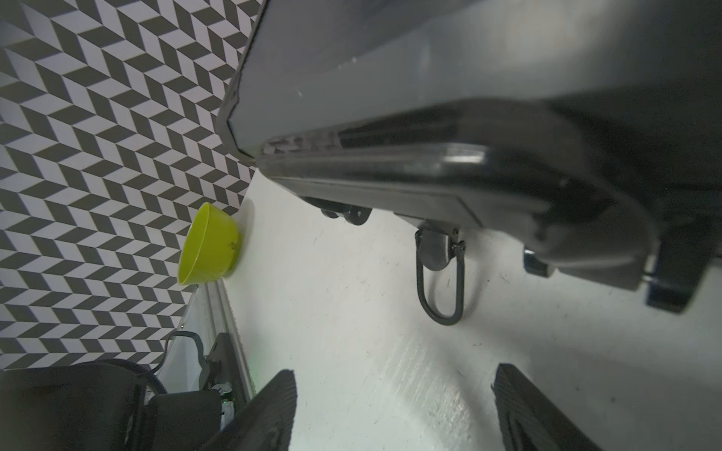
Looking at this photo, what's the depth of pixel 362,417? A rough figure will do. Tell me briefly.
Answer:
Pixel 362,417 is at a depth of 155 millimeters.
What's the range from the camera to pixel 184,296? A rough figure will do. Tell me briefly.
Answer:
Pixel 184,296 sits 493 millimeters from the camera.
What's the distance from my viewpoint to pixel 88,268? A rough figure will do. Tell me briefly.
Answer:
The camera depth at pixel 88,268 is 404 millimeters.
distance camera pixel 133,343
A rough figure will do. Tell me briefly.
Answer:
The depth of pixel 133,343 is 483 millimeters.
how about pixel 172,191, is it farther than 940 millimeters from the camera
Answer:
No.
